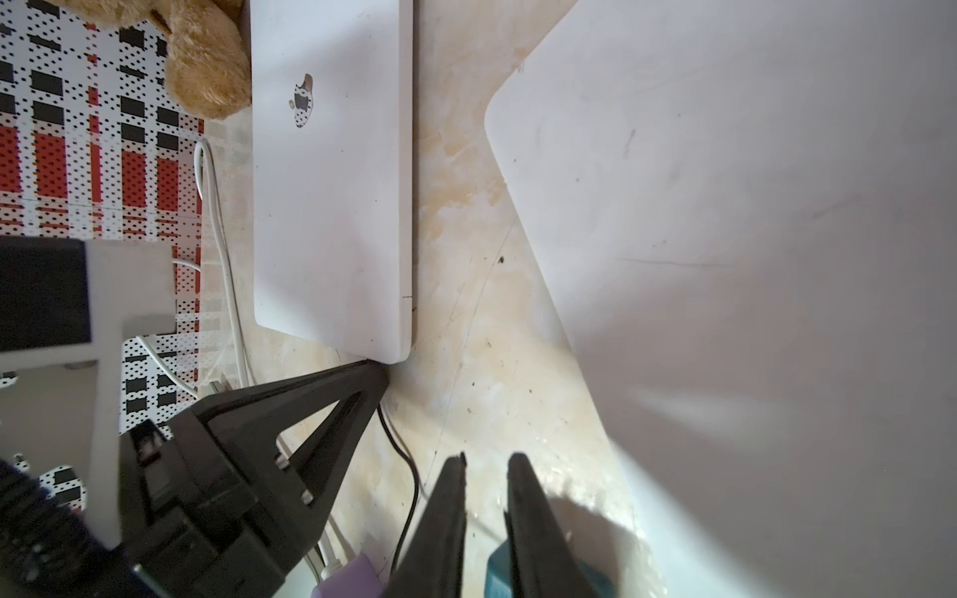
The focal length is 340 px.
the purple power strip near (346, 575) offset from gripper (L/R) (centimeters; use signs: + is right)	-9
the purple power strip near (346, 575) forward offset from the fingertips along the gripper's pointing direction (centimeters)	5
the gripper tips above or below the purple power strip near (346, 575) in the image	above
